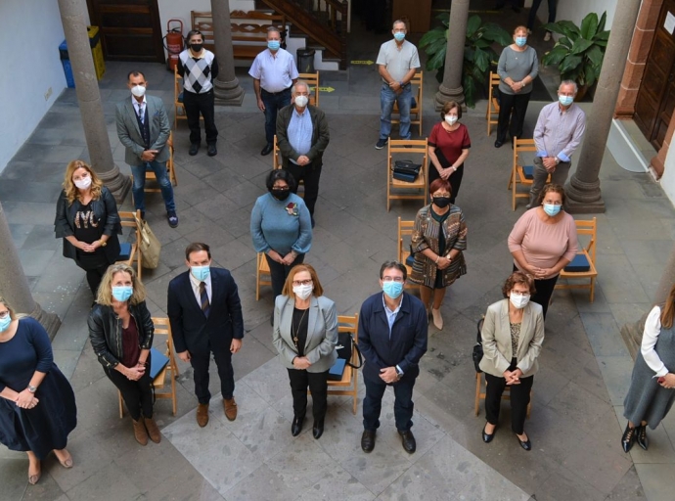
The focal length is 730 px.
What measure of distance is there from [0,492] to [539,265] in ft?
16.3

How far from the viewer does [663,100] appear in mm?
10367

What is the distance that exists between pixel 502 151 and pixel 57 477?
7.33 meters

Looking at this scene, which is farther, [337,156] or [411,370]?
[337,156]

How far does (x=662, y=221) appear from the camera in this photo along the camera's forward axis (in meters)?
9.10

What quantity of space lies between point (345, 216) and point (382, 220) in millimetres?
458

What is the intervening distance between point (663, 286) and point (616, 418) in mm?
1295

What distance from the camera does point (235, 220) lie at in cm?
898

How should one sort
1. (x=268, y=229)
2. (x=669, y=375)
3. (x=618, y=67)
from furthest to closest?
(x=618, y=67), (x=268, y=229), (x=669, y=375)

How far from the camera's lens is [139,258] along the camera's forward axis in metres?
7.71

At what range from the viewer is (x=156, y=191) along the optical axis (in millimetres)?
9445

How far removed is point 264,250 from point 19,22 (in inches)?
244

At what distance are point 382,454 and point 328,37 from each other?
28.2ft

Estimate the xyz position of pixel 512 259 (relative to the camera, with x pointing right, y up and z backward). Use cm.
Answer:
(201, -11, -839)

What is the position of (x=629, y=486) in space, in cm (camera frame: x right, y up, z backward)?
(236, -191, -590)

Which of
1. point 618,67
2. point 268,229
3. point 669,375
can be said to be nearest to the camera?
point 669,375

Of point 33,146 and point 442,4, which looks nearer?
point 33,146

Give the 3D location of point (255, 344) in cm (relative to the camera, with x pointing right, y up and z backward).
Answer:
(-81, -93, -720)

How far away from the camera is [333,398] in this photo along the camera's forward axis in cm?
663

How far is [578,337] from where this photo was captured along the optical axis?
7.37 metres

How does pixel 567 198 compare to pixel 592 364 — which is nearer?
pixel 592 364

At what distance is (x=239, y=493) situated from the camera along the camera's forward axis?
5785 millimetres

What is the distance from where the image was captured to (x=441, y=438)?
6258mm
